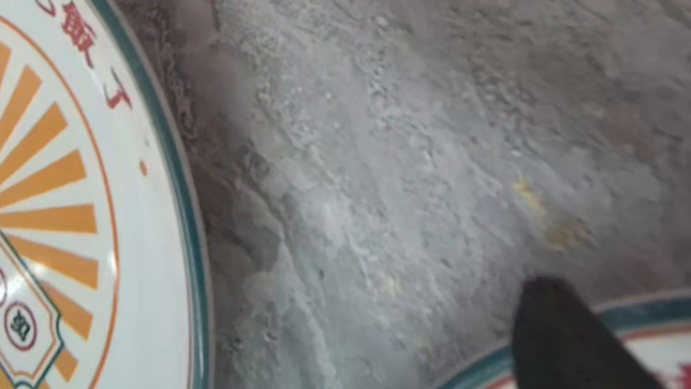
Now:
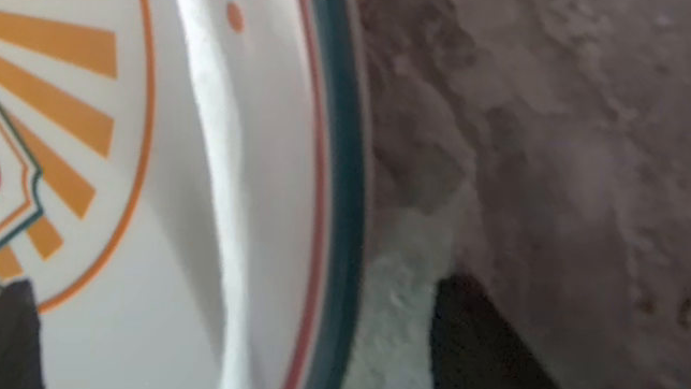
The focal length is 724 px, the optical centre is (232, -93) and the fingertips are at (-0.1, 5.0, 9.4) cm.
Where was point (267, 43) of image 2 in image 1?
[156, 175]
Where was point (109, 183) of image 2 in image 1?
[100, 306]
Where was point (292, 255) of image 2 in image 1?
[184, 293]
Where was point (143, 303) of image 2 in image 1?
[126, 385]
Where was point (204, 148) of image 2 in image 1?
[143, 256]
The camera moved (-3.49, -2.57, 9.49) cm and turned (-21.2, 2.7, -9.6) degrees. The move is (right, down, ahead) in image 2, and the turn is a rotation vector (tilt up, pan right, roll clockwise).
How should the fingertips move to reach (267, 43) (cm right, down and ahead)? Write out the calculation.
Same point in image 1: (156, 175)
Lens distortion: small, but non-square pixels can throw off triangulation
Depth ≈ 8.5 cm
Right of the camera = (x - centre x) * depth / focal length = (267 - 232) * 8.5 / 724 = 0.4 cm
Down from the camera = (y - centre y) * depth / focal length = (43 - (-93)) * 8.5 / 724 = 1.6 cm
Offset = (right, down, depth) - fingertips = (0.4, 1.6, 8.5) - (-0.1, 5.0, 9.4) = (0.5, -3.4, -0.9) cm
Between the fingers? no
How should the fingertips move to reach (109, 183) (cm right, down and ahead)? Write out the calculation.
Same point in image 1: (100, 306)
Lens distortion: small, but non-square pixels can throw off triangulation
Depth ≈ 11.7 cm
Right of the camera ≈ -2.0 cm
Down from the camera ≈ 4.2 cm
Offset = (right, down, depth) - fingertips = (-2.0, 4.2, 11.7) - (-0.1, 5.0, 9.4) = (-1.9, -0.8, 2.3) cm
Between the fingers? no
